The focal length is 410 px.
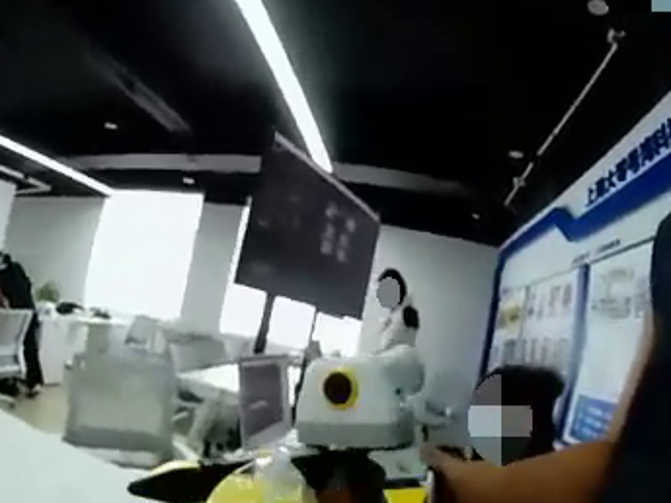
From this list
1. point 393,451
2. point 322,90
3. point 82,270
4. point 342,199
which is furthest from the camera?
point 82,270

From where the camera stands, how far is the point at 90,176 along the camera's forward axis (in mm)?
4764

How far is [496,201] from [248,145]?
258.3 centimetres

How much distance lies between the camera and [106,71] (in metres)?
2.63

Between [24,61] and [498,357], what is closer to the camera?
[24,61]

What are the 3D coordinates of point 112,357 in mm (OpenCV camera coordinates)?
(-919, 427, 1487)

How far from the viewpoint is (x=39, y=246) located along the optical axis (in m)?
4.96

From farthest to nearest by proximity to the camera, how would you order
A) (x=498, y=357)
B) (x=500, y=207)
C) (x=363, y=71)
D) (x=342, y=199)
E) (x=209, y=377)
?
1. (x=500, y=207)
2. (x=498, y=357)
3. (x=363, y=71)
4. (x=209, y=377)
5. (x=342, y=199)

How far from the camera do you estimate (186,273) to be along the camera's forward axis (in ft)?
16.25

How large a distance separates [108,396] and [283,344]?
3.13 m

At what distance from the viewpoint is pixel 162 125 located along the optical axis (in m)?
3.79

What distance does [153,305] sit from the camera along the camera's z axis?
4828 mm

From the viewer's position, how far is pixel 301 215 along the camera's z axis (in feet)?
3.25

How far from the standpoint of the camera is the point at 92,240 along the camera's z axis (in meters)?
4.99

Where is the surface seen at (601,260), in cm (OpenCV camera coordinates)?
(159.9, -1.2, 209.4)

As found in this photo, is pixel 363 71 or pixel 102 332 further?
pixel 102 332

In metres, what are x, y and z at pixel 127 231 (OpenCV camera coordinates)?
(-2.782, -0.341, 5.096)

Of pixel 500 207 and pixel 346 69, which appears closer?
pixel 346 69

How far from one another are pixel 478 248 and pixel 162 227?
4.00m

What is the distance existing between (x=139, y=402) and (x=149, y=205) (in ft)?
14.12

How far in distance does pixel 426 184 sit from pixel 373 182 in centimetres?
52.3

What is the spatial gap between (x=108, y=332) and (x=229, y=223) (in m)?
2.04

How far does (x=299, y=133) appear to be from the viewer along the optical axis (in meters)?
3.74
